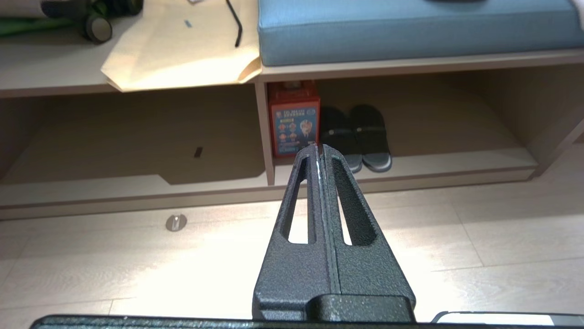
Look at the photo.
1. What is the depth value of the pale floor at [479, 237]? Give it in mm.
806 millimetres
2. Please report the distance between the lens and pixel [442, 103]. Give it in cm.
104.4 centimetres
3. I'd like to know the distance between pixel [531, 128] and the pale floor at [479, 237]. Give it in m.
0.380 metres
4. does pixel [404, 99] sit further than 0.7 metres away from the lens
yes
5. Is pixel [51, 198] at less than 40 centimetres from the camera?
no
